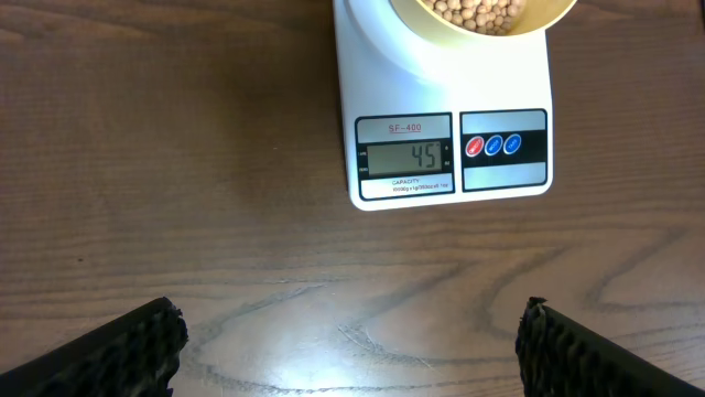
### which way to nudge the arm for the display, left or right
[A] right
[B] left
[A] right

### What offset, measured in the gripper's frame, separates the fingertips from the white scale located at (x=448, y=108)?
[A] 64 millimeters right, 20 millimeters up and 175 millimeters forward
[B] 64 millimeters left, 20 millimeters down and 175 millimeters forward
[C] 64 millimeters left, 20 millimeters up and 175 millimeters forward
[D] 64 millimeters right, 20 millimeters down and 175 millimeters forward
[A] 64 millimeters right, 20 millimeters up and 175 millimeters forward

### How far ahead along the tool axis is the display from the TCP?
[A] 158 millimeters
[B] 768 millimeters
[C] 267 millimeters
[D] 453 millimeters
[A] 158 millimeters

